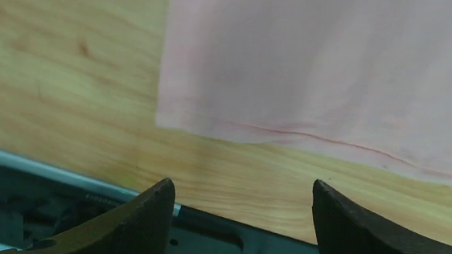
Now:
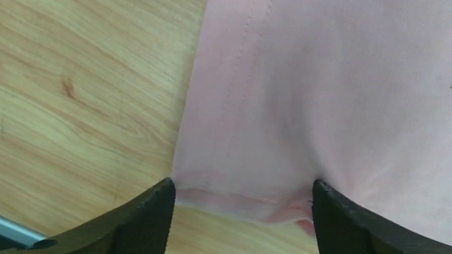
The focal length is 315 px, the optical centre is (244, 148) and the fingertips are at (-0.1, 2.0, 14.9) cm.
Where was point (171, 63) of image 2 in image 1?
[162, 13]
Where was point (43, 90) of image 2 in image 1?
[64, 53]
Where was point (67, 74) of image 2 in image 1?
[81, 37]
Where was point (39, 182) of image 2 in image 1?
[76, 131]
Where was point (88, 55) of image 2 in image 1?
[94, 19]
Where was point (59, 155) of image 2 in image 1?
[88, 107]
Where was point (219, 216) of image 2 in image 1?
[224, 140]
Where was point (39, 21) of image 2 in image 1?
out of view
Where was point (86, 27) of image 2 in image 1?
out of view
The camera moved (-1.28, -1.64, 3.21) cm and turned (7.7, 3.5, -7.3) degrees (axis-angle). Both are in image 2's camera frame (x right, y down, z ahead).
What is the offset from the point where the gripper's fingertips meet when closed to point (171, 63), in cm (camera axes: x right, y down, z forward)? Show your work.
Same point in image 1: (162, 13)
Lens distortion: small, but the shift is too small to rely on once the turn is undone
Depth: about 13.8 cm
Right of the camera = (x - centre x) * depth / focal length = (171 - 244) * 13.8 / 315 = -3.2 cm
Down from the camera = (y - centre y) * depth / focal length = (63 - 148) * 13.8 / 315 = -3.7 cm
Offset = (right, down, depth) - fingertips = (-3.2, -3.7, 13.8) - (-0.1, 2.0, 14.9) = (-3.1, -5.7, -1.1) cm
Would the fingertips close on that exact spot? no
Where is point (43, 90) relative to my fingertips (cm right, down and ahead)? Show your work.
Same point in image 1: (64, 53)
Lens distortion: small, but the shift is too small to rely on once the turn is undone
Depth: about 14.6 cm
Right of the camera: about -9.5 cm
Down from the camera: about -2.7 cm
Offset = (right, down, depth) - fingertips = (-9.5, -2.7, 14.6) - (-0.1, 2.0, 14.9) = (-9.4, -4.7, -0.3) cm
Would the fingertips close on that exact spot? no
